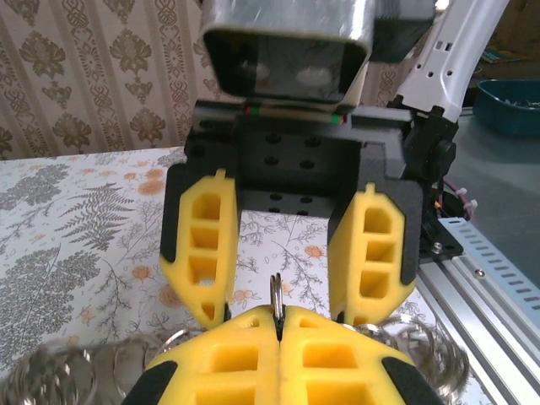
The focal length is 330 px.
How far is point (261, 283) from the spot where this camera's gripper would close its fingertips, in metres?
0.27

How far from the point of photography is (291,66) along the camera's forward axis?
0.321ft

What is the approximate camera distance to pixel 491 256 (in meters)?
0.39

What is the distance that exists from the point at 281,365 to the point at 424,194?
15.85 inches

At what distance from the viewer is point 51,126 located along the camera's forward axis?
24.15 inches

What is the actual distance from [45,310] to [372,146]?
0.36 metres

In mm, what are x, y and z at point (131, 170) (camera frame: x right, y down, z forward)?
(-238, -55, 551)

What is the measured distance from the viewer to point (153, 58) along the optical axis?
57.3cm

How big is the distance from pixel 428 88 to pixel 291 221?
22.6 centimetres

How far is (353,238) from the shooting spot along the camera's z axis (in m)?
0.12

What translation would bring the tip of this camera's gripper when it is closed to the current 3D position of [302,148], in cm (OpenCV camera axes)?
(1.1, -5.7, 4.4)

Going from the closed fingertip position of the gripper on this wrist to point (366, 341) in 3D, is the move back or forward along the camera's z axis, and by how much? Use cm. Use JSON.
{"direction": "back", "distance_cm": 2.4}

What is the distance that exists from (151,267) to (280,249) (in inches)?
6.01

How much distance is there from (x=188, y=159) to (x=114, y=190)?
432 millimetres

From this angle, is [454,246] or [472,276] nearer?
[472,276]

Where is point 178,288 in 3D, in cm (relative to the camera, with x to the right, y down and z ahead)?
(-3.4, 3.1, 11.7)

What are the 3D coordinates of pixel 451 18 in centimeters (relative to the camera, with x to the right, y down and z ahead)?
(18.3, -18.9, 33.2)

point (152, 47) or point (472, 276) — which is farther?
point (152, 47)

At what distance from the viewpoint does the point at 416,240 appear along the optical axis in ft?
0.40

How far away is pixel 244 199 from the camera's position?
0.562ft

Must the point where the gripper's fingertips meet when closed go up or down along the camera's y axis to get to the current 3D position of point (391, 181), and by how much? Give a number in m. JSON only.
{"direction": "up", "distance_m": 0.043}

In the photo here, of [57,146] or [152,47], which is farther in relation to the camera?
[57,146]

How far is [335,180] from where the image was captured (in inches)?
6.04

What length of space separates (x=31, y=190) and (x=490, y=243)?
25.95 inches

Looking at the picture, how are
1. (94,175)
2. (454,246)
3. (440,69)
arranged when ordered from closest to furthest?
(440,69) < (454,246) < (94,175)

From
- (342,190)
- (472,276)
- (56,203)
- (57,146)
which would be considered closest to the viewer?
(342,190)

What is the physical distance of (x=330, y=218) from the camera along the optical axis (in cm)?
16.9
